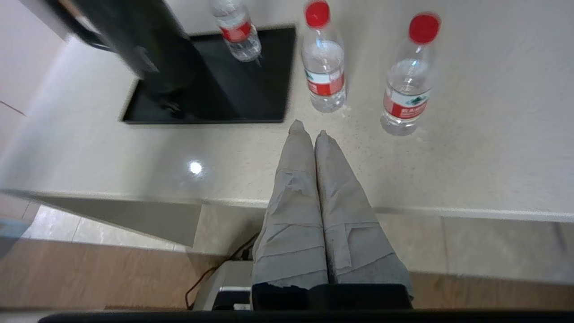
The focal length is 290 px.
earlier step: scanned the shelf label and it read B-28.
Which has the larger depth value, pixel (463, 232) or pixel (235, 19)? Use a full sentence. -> Of pixel (463, 232) and pixel (235, 19), the one sitting further away is pixel (463, 232).
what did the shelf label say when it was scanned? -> it said B-28
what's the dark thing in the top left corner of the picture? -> it looks like a black kettle or pitcher with a handle.
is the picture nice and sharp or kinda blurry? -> a bit soft and blurry
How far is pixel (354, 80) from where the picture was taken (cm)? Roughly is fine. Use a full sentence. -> Measured from the camera, pixel (354, 80) is 53 centimetres away.
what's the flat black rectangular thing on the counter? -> it looks like a black tray.
